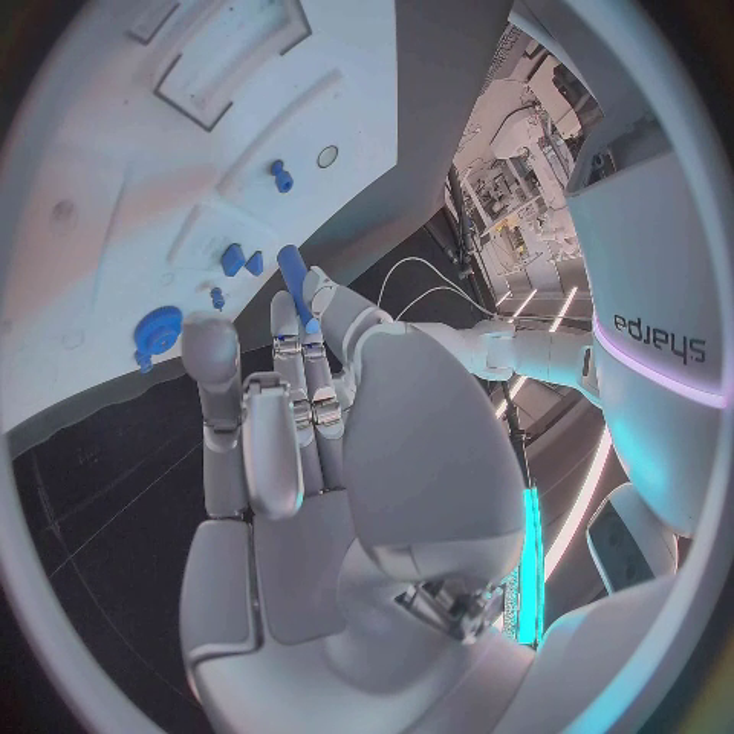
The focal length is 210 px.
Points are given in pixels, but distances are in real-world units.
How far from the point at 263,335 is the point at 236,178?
17.91 inches

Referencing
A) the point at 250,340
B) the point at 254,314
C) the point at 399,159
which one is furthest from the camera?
the point at 250,340

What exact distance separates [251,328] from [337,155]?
35.1 cm

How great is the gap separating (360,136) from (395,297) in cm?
54.8

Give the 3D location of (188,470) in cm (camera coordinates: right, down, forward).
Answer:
(-63.7, 31.0, 58.1)

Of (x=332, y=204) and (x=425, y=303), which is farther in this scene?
(x=425, y=303)

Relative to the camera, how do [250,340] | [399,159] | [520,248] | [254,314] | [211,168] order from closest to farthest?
[211,168], [399,159], [254,314], [250,340], [520,248]

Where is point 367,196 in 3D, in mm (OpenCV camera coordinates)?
(12, -206, 273)

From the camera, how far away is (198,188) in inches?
3.91

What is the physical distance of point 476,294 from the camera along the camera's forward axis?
0.635 m

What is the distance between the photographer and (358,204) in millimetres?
277

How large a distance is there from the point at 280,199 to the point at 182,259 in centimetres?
10.3

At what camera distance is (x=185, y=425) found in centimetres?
61.4

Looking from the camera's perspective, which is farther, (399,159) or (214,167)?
(399,159)

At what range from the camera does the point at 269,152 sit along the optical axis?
0.114m

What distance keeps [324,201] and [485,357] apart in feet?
1.205

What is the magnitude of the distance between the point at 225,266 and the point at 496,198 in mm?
4089

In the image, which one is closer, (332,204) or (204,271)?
(204,271)

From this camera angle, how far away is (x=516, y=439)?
531 mm

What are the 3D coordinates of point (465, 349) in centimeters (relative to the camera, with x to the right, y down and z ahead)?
(20.2, -2.6, 36.5)

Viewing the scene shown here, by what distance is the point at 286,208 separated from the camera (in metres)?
0.186

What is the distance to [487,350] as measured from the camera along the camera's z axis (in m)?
0.377

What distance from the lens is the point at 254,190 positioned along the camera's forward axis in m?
0.137
